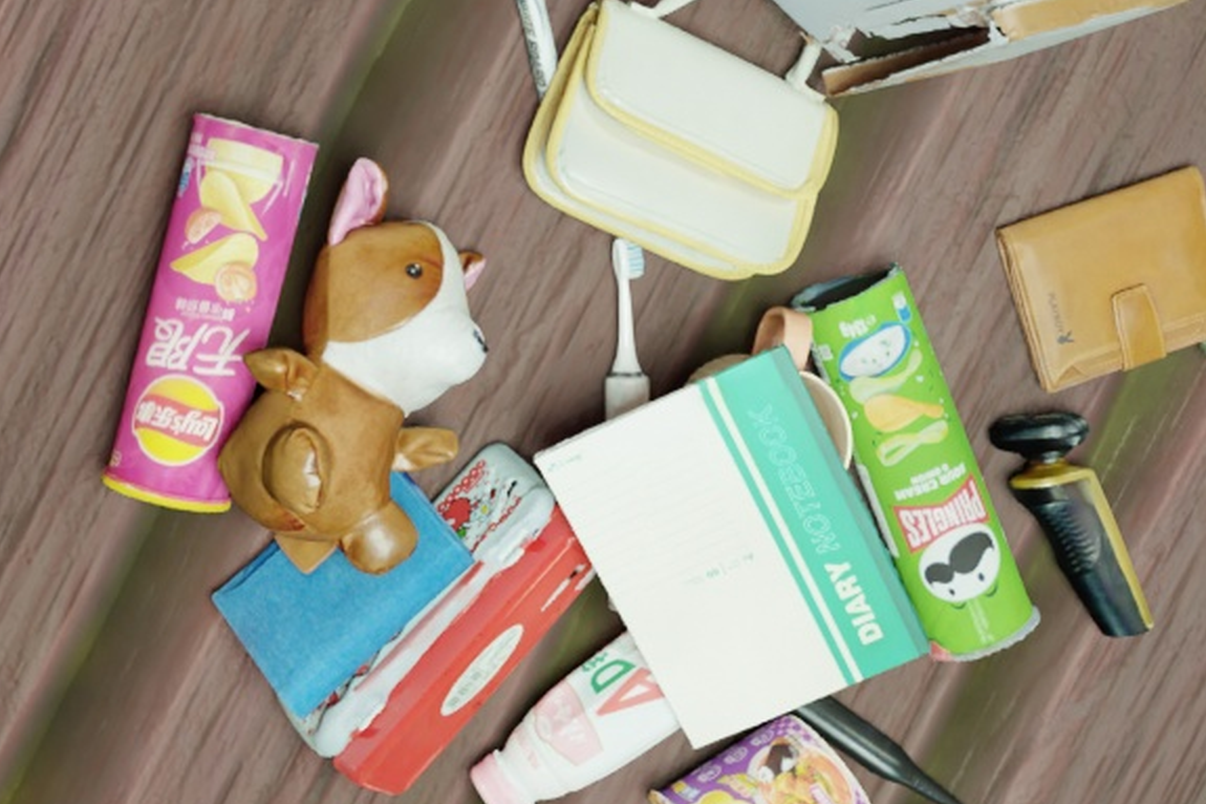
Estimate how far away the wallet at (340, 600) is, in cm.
108.6
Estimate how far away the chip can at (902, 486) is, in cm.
114.6
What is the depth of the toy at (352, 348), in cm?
104.2
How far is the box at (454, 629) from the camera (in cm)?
111.4
